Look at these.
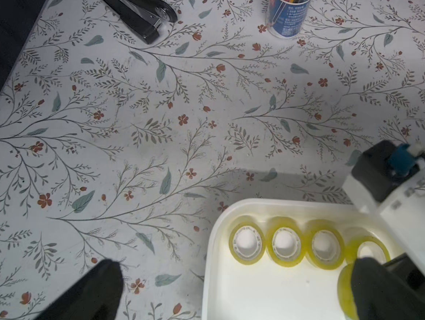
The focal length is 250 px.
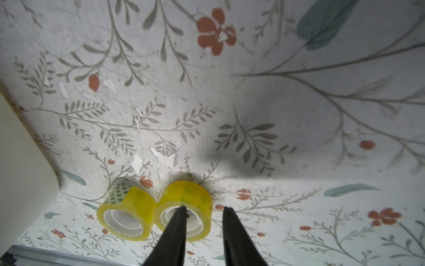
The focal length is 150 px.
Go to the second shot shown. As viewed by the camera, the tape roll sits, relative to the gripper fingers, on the left.
